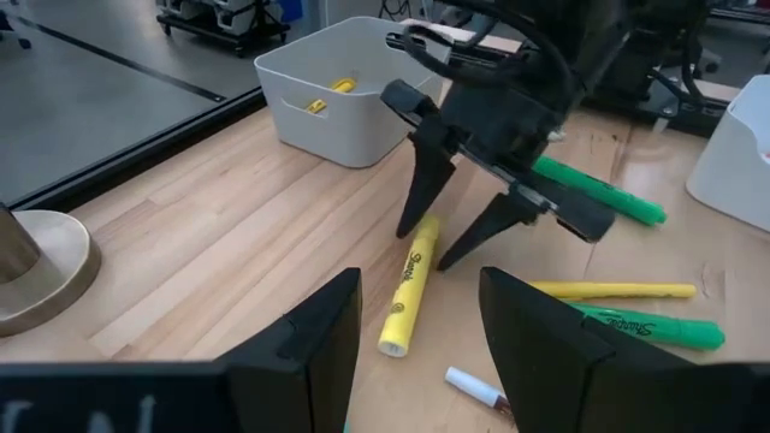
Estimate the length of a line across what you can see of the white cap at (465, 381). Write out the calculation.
True size ≈ 3.0 cm
Endpoints: (448, 372), (496, 399)
Size in pixels = √((496 - 448)² + (399 - 372)²) = 55 px
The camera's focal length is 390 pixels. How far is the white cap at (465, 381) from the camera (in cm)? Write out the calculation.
Depth = focal length × true size / size in pixels = 390 × 3.0 / 55 = 21.3 cm
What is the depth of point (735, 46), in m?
2.94
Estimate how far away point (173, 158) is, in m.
0.39
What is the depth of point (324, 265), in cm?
29.4
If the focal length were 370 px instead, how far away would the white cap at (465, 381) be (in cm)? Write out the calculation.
Depth = focal length × true size / size in pixels = 370 × 3.0 / 55 = 20.2 cm
